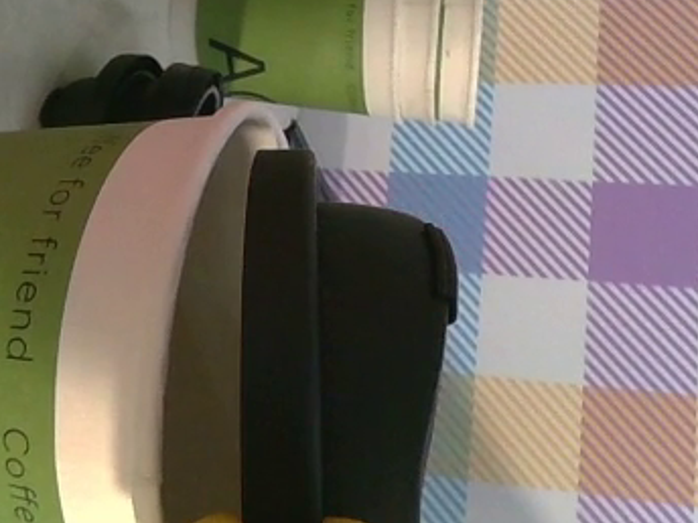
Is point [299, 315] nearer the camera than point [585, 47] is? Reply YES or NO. YES.
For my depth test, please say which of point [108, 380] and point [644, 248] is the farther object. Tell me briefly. Point [644, 248] is further away.
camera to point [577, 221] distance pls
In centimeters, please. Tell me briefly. It's about 70.7 centimetres away.
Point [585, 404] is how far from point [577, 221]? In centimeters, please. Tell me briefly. Around 15.5 centimetres.
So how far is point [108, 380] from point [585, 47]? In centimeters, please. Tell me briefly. 71.3 centimetres
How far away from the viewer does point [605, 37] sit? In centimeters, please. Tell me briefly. 73.4 centimetres, roughly.
